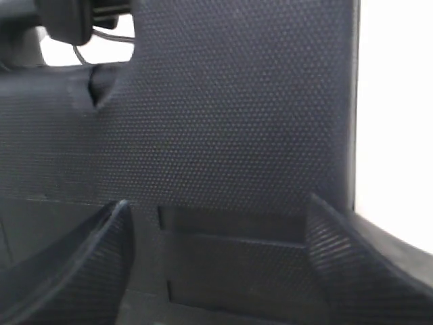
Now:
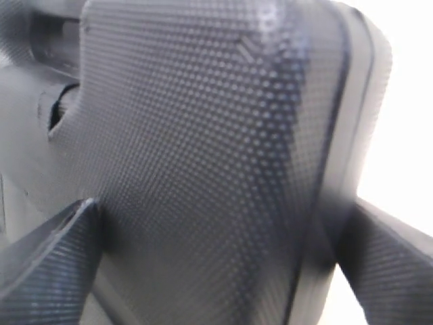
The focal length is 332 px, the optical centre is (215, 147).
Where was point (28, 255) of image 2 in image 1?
on the gripper
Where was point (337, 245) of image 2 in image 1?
on the gripper
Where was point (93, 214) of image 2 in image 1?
on the gripper
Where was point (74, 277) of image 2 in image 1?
on the gripper
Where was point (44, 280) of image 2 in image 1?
on the gripper
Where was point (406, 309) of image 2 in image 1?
on the gripper
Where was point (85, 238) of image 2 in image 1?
on the gripper
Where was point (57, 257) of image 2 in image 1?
on the gripper
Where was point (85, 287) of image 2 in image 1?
on the gripper
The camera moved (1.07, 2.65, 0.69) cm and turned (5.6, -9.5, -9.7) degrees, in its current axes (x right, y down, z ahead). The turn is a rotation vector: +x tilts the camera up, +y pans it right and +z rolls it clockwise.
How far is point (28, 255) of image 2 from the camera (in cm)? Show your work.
Same point in image 1: it moves with the camera, so can't triangulate
Depth ≈ 6.8 cm
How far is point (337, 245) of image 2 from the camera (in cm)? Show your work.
Same point in image 1: it moves with the camera, so can't triangulate
Depth ≈ 9.2 cm
